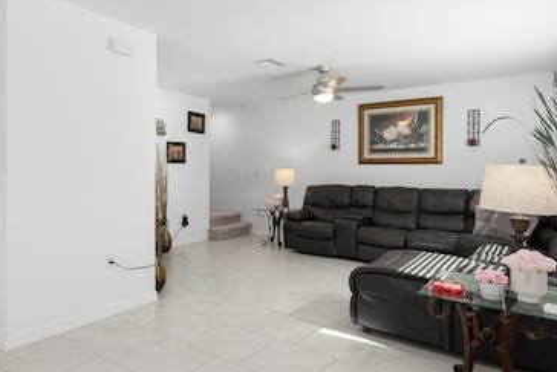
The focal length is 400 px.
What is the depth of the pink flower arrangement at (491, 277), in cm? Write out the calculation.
Edges: (474, 273), (508, 277)
True size ≈ 18.0 cm
Size in pixels = sqrt((508 - 474)^2 + (277 - 273)^2) = 34 px
Depth = focal length * true size / size in pixels = 400 * 18.0 / 34 = 211.8 cm
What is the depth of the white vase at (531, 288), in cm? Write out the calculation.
Edges: (510, 285), (548, 285)
True size ≈ 20.2 cm
Size in pixels = 548 - 510 = 38 px
Depth = focal length * true size / size in pixels = 400 * 20.2 / 38 = 212.6 cm
